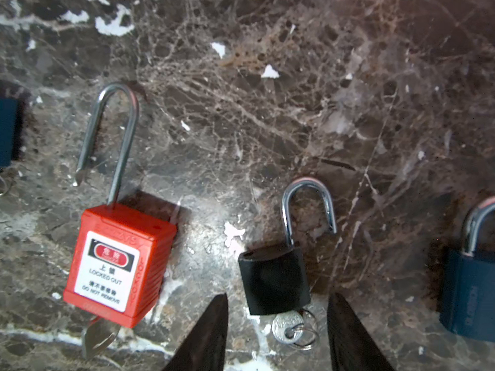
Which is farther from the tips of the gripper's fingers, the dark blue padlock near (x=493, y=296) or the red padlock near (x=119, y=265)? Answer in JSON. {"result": "dark blue padlock"}
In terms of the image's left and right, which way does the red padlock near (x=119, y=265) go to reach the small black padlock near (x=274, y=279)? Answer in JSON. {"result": "right"}
